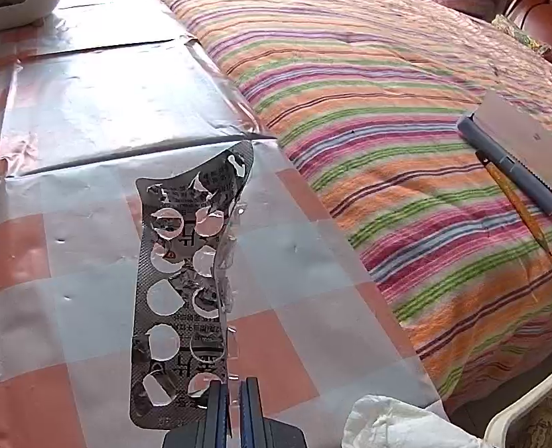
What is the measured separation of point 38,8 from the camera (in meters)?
0.479

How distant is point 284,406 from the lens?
0.180 m

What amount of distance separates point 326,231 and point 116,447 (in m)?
0.189

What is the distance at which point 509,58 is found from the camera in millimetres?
1135

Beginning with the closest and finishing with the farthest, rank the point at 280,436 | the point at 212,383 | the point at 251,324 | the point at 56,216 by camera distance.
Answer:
1. the point at 280,436
2. the point at 212,383
3. the point at 251,324
4. the point at 56,216

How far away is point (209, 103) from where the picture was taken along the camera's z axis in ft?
1.218

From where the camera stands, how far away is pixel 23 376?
0.158 meters

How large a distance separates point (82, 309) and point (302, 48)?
477mm

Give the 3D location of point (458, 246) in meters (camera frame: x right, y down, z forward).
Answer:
(0.143, 0.012, 0.297)

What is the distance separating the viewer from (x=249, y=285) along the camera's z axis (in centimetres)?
22.8

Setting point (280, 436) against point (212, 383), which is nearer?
point (280, 436)

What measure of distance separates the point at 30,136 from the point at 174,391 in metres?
0.278

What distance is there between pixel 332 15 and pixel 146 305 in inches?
30.05

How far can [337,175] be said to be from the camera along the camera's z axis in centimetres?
35.4

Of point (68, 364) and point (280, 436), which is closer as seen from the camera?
point (280, 436)

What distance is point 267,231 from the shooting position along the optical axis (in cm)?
26.3

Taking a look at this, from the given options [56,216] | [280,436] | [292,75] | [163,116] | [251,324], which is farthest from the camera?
[292,75]

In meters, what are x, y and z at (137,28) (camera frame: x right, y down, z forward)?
(-0.181, -0.281, 0.504)

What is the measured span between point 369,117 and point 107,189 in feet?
0.892

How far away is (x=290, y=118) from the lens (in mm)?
414

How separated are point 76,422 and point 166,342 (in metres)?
0.077

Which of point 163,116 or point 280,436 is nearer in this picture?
point 280,436

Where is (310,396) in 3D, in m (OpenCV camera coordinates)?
(0.018, 0.084, 0.187)
